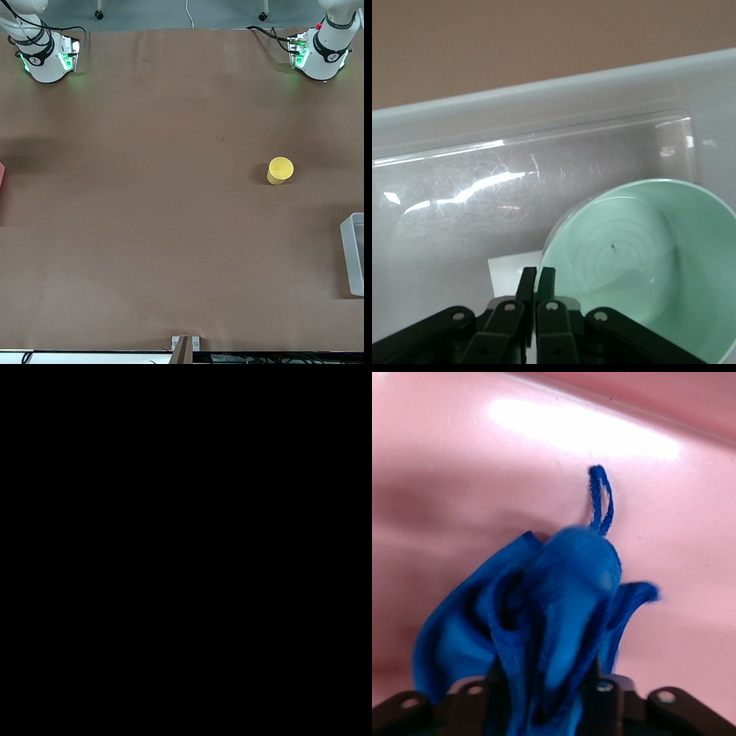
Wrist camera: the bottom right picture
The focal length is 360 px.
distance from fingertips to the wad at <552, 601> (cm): 5
